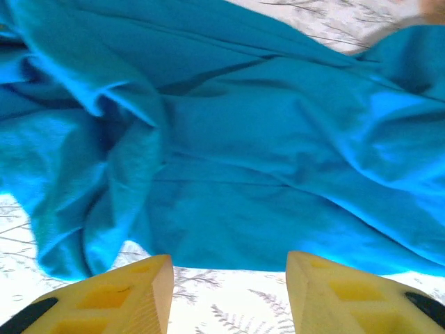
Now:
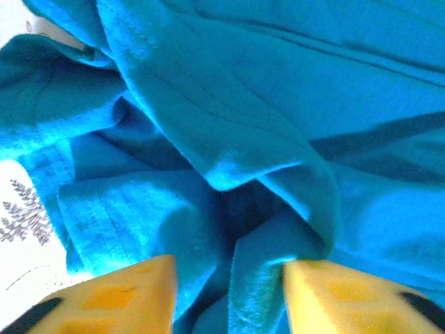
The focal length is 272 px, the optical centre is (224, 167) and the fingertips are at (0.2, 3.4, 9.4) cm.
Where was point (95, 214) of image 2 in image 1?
[10, 142]
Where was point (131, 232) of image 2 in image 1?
[39, 154]
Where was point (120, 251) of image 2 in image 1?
[31, 169]
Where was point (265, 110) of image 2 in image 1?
[109, 54]
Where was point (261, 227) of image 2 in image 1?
[126, 134]
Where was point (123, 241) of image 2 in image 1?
[33, 162]
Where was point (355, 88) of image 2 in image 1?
[181, 52]
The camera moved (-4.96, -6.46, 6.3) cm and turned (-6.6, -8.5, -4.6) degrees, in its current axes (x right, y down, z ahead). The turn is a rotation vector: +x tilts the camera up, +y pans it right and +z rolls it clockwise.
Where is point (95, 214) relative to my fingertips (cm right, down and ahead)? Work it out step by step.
Match in image 1: (10, 142)
Lens distortion: small
With the camera's turn undone = (10, 142) rotated by (6.6, 8.5, 4.6) degrees = (69, 100)
Parallax in y = 100 − 214 = -114 px
Pixels from centre = 100 − 167 = -67 px
Depth = (focal length × move down − pixels from centre × move ahead) / parallax = (272 × (-6.46) − (-67) × 6.3) / (-114) = (-1757.12 − (-422.1)) / (-114) = -1335.02 / (-114) = 11.7 cm
Right of the camera = (x − centre x) × depth / focal length = (95 − 224) × 11.7 / 272 = -5.5 cm
Down from the camera = (y − centre y) × depth / focal length = (214 − 167) × 11.7 / 272 = 2.0 cm
From the fingertips = (right, down, depth) − fingertips = (-5.5, 2.0, 11.7) − (0.2, 3.4, 9.4) = (-5.7, -1.4, 2.3) cm
Between the fingers? no
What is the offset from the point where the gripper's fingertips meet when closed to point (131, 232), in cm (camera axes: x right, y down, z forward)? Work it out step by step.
Match in image 1: (39, 154)
Lens distortion: small
With the camera's turn undone = (39, 154) rotated by (6.6, 8.5, 4.6) degrees = (93, 112)
Parallax in y = 112 − 232 = -120 px
Pixels from centre = 112 − 167 = -55 px
Depth = (focal length × move down − pixels from centre × move ahead) / parallax = (272 × (-6.46) − (-55) × 6.3) / (-120) = (-1757.12 − (-346.5)) / (-120) = -1410.62 / (-120) = 11.8 cm
Right of the camera = (x − centre x) × depth / focal length = (131 − 224) × 11.8 / 272 = -4.0 cm
Down from the camera = (y − centre y) × depth / focal length = (232 − 167) × 11.8 / 272 = 2.8 cm
From the fingertips = (right, down, depth) − fingertips = (-4.0, 2.8, 11.8) − (0.2, 3.4, 9.4) = (-4.2, -0.6, 2.4) cm
Between the fingers? no
